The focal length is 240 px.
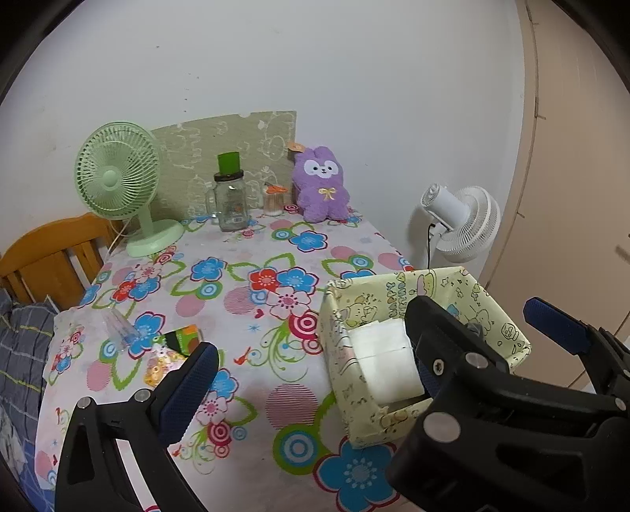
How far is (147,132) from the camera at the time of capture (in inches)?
12.33

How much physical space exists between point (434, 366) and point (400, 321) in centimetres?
19.5

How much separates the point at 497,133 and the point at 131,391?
4.546ft

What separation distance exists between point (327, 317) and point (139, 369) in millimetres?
266

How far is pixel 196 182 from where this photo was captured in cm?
58.1

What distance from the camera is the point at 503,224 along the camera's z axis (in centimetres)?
95.2

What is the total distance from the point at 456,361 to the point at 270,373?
0.820 feet

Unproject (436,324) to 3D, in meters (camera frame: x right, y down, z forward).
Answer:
(0.041, 0.017, 0.075)

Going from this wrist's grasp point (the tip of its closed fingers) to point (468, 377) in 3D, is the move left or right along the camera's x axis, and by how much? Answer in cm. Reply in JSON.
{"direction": "right", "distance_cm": 3.6}

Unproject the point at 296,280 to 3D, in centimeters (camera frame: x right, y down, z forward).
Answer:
(-3.5, 0.9, 40.8)

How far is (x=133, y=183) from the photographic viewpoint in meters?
0.347

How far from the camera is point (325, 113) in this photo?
0.568 meters

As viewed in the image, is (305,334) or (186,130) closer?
(305,334)

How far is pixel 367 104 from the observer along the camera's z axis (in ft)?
1.885

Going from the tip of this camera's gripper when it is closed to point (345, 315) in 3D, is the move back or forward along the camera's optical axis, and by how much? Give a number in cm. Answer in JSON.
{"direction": "forward", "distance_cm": 14.5}

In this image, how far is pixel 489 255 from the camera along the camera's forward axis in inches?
42.44

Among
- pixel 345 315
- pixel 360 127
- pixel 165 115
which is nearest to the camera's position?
pixel 345 315

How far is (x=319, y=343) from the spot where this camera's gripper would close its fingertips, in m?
0.184

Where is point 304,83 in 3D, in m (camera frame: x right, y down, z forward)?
(-0.034, -0.515, 0.500)

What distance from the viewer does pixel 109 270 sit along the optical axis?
416mm

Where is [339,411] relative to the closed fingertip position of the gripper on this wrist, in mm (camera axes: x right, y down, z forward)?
(24, 111, 99)

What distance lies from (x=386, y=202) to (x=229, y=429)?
0.795 m

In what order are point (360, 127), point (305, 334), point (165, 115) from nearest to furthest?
point (305, 334), point (165, 115), point (360, 127)

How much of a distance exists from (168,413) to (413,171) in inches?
34.88

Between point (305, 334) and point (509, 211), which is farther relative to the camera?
point (509, 211)

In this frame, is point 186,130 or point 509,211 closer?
point 186,130

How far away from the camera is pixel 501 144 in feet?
2.458
